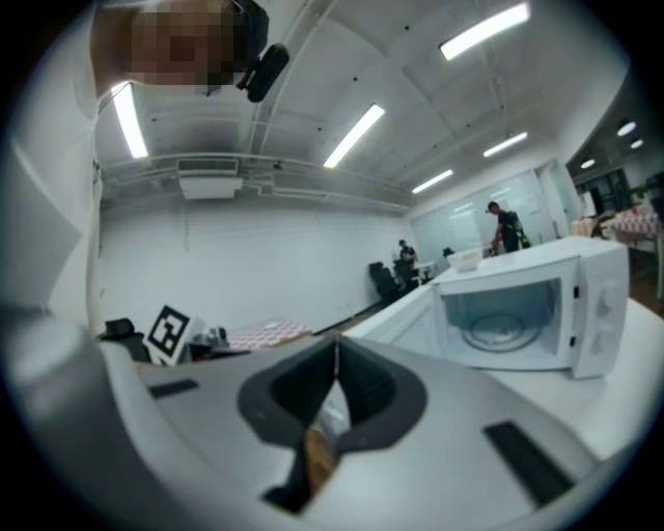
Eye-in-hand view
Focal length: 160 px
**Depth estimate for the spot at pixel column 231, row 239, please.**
257 centimeters.

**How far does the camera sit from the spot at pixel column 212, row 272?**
227 centimeters.

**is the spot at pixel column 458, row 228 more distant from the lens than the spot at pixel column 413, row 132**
Yes.

